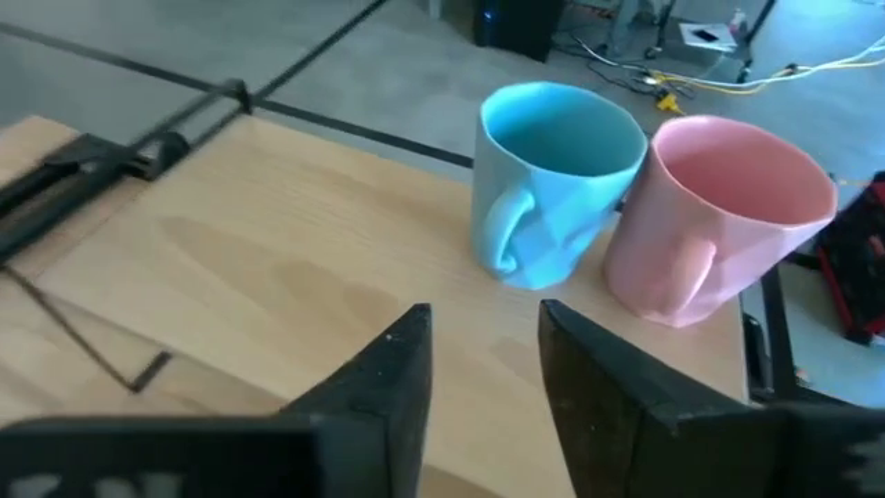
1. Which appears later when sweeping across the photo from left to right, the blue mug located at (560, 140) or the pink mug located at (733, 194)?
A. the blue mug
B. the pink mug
B.
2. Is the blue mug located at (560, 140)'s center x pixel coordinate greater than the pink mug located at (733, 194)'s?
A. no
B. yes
A.
